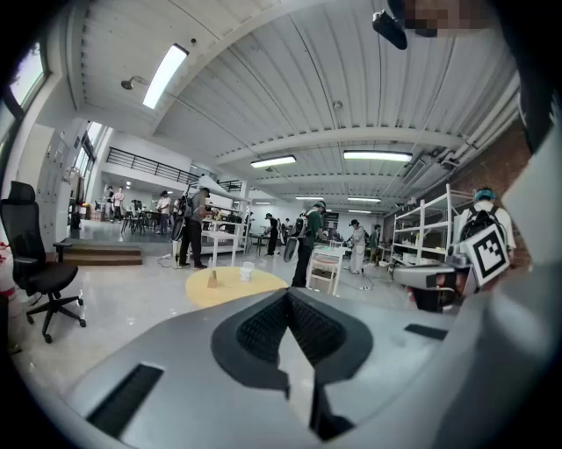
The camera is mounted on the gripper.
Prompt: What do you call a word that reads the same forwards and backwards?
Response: A palindrome

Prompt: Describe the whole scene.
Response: A wide fisheye view shows a large, bright room where several people are standing, some of them wearing backpacks. There are tables and white shelving around the room, with a round yellow tabletop near the middle. A grey gripper with dark jaws fills the foreground.

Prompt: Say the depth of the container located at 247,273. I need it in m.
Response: 0.76 m

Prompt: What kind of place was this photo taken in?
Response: It was taken indoors in a large, open workshop-like room with a high white ceiling.

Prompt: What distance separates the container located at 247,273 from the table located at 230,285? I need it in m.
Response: 0.12 m

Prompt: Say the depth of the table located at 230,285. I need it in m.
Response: 0.68 m

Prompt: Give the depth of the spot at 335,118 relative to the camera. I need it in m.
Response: 1.70 m

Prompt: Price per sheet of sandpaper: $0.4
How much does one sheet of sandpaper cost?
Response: $0.4

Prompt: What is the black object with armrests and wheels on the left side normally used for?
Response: It is an office chair, used for sitting at a desk or workstation.

